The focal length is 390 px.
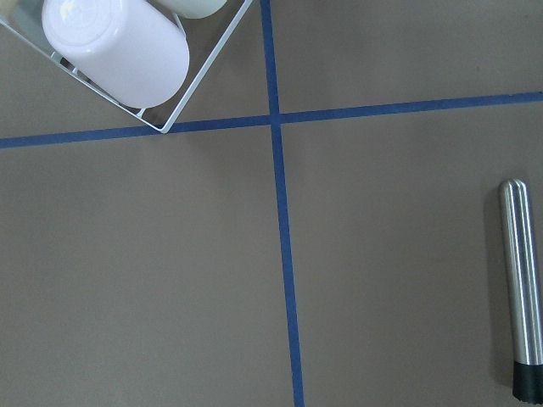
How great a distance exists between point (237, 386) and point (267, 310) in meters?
0.08

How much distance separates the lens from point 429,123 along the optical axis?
0.39 m

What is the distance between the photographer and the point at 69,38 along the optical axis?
237 mm

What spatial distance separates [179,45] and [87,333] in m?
0.29

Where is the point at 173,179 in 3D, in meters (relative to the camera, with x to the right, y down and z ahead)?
(-0.099, -0.027, 0.399)

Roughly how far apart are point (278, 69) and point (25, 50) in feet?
0.86

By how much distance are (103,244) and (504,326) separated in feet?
1.34

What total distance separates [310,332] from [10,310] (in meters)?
0.31

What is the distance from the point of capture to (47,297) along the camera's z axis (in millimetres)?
401

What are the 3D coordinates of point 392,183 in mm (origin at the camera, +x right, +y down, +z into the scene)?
(120, -22, 393)

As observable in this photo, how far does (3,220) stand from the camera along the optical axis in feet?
1.32

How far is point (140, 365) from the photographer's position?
0.40 metres

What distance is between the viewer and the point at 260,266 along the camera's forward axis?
39.6 centimetres

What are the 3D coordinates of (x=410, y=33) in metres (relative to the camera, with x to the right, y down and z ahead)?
(0.138, -0.173, 0.394)

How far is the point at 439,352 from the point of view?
0.39 metres

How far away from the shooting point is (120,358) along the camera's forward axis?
1.306 ft

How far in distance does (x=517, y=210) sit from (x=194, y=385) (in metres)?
0.36

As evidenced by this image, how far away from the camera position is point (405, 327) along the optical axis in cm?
39.2
